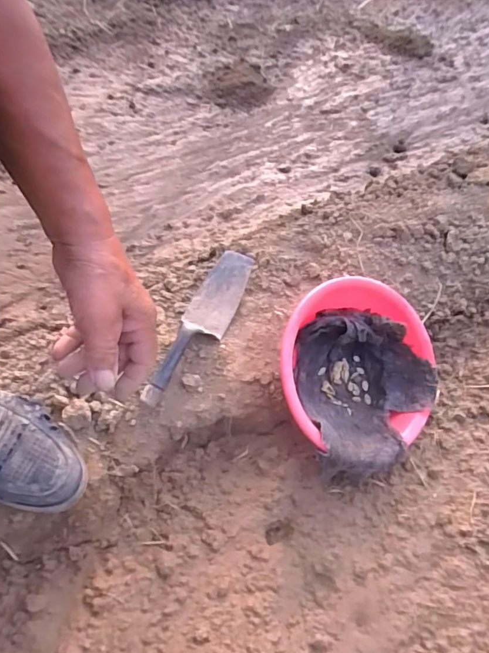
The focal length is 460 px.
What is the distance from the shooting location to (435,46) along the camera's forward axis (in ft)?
4.32

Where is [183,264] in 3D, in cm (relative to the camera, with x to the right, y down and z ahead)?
(-10.2, -10.3, 77.7)

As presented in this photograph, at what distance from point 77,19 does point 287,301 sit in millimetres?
991

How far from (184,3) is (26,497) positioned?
1.31 meters

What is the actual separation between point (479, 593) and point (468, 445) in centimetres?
19.2

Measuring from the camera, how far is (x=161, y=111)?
41.07 inches

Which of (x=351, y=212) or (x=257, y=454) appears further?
(x=351, y=212)

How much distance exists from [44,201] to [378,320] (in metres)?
0.49

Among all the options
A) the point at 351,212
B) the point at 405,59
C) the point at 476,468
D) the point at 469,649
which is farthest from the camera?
the point at 405,59

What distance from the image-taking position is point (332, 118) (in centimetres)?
109.3

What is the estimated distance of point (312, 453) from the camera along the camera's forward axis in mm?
672

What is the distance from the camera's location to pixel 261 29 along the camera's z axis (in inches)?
50.11

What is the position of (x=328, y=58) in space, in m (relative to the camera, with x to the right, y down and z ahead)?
(0.228, -0.723, 1.231)

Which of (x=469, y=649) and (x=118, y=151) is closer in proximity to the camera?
(x=469, y=649)

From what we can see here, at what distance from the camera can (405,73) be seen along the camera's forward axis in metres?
1.22

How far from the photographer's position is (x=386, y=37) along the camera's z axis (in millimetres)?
1320

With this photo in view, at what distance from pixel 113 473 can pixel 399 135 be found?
953 millimetres

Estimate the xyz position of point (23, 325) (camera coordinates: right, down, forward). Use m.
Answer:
(-0.335, -0.001, 0.715)

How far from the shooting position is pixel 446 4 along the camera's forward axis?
1517 mm

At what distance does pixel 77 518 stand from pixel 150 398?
6.64 inches

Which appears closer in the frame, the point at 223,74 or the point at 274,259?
the point at 274,259

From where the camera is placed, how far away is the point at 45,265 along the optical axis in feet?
2.61

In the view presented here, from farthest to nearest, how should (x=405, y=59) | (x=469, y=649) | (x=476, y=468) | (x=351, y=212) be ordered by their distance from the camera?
(x=405, y=59) → (x=351, y=212) → (x=476, y=468) → (x=469, y=649)
